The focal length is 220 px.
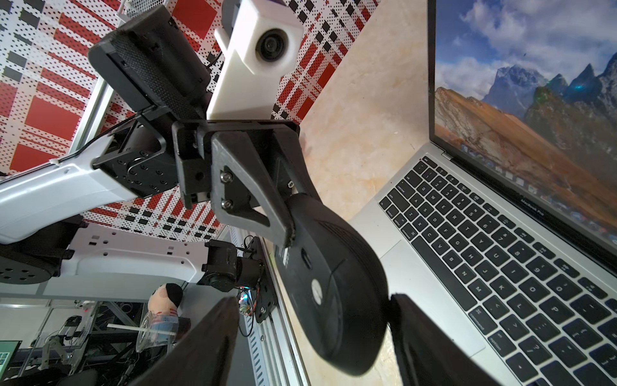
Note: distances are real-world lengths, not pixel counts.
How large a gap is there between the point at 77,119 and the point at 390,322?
0.727 metres

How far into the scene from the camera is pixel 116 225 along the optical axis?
65.2 cm

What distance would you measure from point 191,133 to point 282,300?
401 millimetres

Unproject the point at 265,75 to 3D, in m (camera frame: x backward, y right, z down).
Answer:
(-0.137, -0.029, -0.067)

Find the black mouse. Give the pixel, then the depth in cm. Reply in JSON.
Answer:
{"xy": [334, 284], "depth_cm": 9.1}

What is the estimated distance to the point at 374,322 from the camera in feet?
0.283

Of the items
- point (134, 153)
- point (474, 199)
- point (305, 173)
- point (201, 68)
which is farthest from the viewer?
point (474, 199)

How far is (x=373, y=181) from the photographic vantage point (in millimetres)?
402

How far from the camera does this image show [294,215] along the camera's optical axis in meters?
0.122

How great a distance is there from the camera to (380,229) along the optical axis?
0.353m

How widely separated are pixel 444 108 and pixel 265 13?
0.257 m

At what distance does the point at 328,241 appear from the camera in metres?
0.099

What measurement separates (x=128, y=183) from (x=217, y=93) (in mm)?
176

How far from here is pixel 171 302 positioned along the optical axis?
0.774 m

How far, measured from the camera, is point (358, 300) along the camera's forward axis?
0.087m

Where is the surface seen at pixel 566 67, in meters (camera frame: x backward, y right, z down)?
(-0.151, 0.179, -0.080)

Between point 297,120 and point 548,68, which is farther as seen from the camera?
point 297,120

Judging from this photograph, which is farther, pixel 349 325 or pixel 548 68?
pixel 548 68
